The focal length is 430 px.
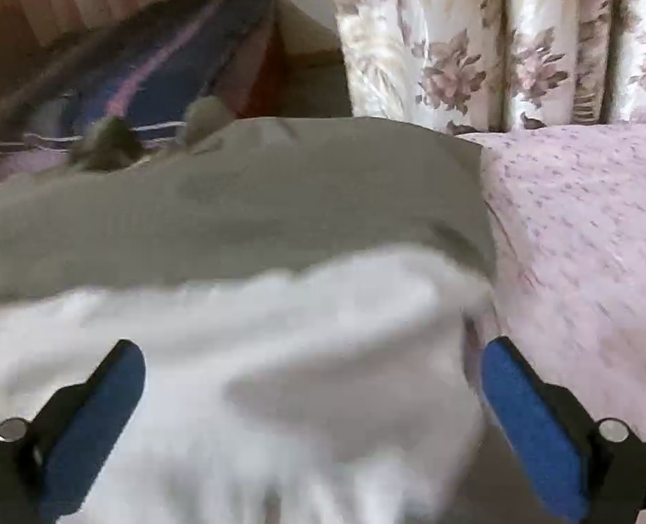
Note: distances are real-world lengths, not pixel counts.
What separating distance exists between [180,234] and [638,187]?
0.277 m

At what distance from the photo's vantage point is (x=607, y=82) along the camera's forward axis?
0.965ft

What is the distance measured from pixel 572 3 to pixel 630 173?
125 millimetres

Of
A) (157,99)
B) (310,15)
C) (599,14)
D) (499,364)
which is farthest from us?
(310,15)

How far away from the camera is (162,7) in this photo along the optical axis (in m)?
2.087

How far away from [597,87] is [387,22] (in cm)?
18.5

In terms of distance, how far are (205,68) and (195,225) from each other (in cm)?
115.3

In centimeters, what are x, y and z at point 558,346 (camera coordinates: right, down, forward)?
(10.9, 4.2, 17.7)

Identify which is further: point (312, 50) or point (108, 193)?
point (312, 50)

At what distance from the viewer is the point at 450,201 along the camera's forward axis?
0.671ft

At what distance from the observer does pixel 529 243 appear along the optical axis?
22.1 cm

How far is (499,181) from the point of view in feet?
0.846

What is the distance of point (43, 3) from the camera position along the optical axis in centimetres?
238.4

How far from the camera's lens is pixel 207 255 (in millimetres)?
164

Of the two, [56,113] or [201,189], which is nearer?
[201,189]

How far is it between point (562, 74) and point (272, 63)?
1945 mm

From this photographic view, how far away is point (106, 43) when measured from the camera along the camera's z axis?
173.6 cm

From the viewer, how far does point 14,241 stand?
0.640 feet

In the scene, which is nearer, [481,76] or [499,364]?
[499,364]

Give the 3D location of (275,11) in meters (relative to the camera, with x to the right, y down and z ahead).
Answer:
(-0.257, -1.356, 2.050)

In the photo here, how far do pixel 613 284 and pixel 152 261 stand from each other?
0.223 metres

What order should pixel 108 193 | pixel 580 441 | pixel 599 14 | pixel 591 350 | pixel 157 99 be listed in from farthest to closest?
1. pixel 157 99
2. pixel 599 14
3. pixel 108 193
4. pixel 591 350
5. pixel 580 441

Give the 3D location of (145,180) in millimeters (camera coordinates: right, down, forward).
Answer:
(-87, -39, 196)
